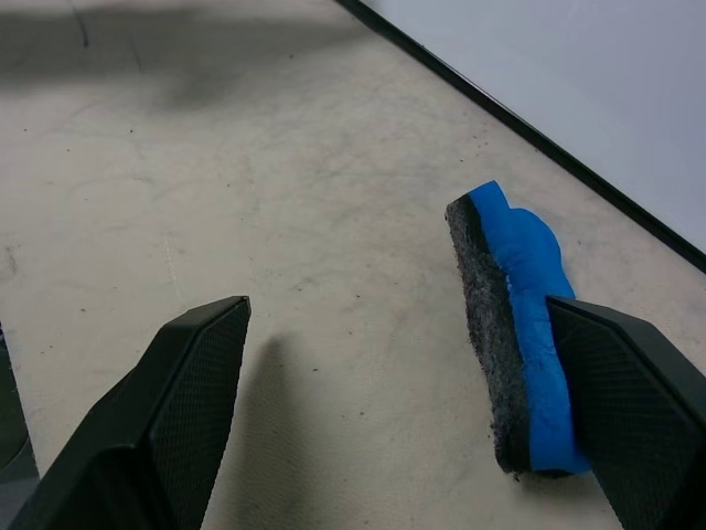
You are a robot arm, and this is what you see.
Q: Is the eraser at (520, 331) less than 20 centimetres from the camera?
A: yes
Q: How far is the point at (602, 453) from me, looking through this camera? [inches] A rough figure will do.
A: 3 inches or so.
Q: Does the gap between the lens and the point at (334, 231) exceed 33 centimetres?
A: no
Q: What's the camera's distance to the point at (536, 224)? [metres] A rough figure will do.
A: 0.12 metres or so.
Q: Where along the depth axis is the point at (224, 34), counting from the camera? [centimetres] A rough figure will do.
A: The depth is 21 centimetres.
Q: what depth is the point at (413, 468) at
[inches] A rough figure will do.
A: The depth is 4 inches.
